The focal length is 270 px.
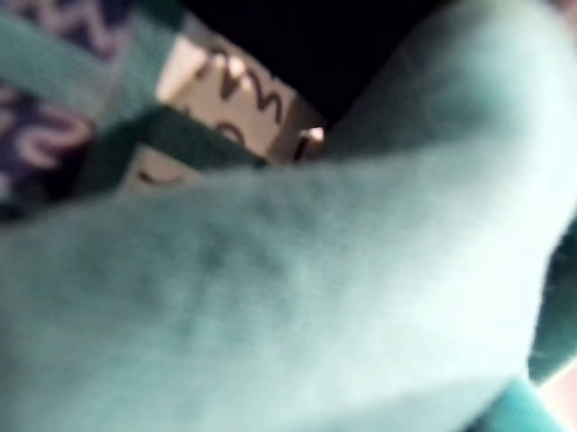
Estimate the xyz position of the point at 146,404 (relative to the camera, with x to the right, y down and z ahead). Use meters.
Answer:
(-0.020, 0.024, 0.036)

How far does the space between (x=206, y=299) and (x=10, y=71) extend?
5.4 cm

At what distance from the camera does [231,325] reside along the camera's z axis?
38mm

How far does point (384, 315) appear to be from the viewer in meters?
0.042

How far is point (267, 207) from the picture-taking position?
1.80 inches

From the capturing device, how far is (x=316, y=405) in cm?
4.3

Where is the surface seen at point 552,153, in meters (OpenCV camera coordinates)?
(0.045, -0.013, 0.048)

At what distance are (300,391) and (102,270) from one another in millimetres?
38

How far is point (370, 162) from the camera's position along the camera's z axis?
0.048 meters

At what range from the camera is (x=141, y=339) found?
41 millimetres

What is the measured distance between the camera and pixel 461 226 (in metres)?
0.043

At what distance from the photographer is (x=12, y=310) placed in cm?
3.8

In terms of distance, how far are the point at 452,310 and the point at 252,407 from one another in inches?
1.36

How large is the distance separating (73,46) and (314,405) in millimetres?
77

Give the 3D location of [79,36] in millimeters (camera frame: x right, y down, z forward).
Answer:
(-40, -35, 50)

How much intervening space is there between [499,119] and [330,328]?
0.045 meters

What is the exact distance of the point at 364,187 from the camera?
0.044 m

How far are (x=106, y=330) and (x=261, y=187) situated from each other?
33 millimetres
